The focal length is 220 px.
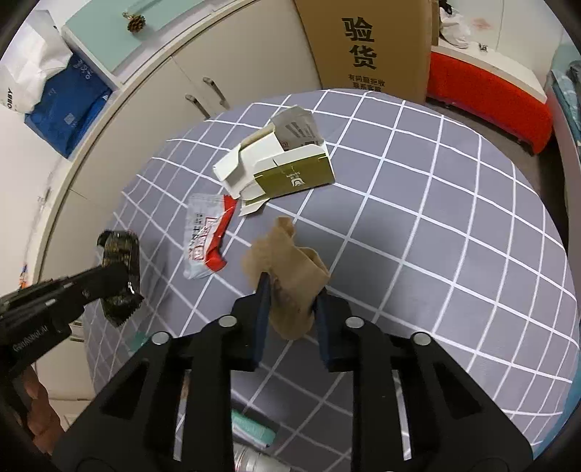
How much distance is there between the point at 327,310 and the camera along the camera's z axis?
0.286 feet

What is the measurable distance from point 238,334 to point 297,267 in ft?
0.165

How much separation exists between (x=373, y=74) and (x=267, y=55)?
39.8 centimetres

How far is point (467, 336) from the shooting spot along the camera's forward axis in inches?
3.60

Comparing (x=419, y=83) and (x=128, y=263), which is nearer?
(x=128, y=263)

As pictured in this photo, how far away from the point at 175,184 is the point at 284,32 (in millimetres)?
728

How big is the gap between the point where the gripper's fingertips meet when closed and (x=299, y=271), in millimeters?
20

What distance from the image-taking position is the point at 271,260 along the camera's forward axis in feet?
0.402

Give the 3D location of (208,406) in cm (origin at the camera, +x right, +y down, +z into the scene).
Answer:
(-2.2, 4.7, 4.0)

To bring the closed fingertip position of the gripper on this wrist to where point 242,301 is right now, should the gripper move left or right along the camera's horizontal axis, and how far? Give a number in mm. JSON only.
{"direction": "left", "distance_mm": 23}

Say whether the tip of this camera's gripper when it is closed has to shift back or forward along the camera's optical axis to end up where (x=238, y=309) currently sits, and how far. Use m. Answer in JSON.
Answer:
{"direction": "back", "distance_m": 0.041}

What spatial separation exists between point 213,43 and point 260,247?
0.601 m

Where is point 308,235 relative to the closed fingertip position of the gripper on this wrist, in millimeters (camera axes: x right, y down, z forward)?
(10, -29, 20)

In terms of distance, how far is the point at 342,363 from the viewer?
0.064 m

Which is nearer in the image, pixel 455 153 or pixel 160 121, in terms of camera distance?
pixel 455 153

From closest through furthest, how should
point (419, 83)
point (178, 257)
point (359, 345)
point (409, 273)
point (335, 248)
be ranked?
point (359, 345) < point (409, 273) < point (335, 248) < point (178, 257) < point (419, 83)

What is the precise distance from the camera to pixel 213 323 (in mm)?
75

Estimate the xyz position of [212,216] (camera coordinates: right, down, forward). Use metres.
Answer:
(-0.062, -0.005, 0.167)

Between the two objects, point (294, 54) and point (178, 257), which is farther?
point (294, 54)

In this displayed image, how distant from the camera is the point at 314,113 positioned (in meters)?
0.189

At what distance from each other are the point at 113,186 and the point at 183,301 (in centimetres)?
43.1

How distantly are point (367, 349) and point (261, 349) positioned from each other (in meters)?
0.038

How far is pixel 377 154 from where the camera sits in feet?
0.506

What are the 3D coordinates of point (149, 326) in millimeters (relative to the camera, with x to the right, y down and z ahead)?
(-134, 97, 161)

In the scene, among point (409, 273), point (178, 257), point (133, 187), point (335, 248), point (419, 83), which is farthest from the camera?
point (419, 83)

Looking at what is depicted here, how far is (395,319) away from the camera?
11.3 cm

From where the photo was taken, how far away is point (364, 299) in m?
0.123
